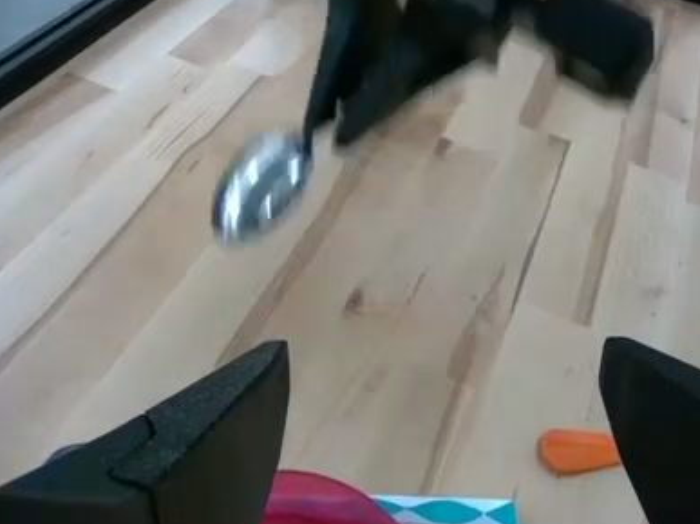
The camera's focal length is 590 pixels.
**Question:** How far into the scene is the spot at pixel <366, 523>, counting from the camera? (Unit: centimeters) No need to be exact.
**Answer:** 24 cm

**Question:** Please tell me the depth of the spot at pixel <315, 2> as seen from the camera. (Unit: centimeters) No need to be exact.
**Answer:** 51 cm

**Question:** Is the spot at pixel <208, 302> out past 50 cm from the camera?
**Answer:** No

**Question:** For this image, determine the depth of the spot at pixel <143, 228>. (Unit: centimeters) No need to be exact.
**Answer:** 35 cm

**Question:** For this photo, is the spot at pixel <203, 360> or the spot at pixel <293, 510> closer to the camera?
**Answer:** The spot at pixel <293, 510>

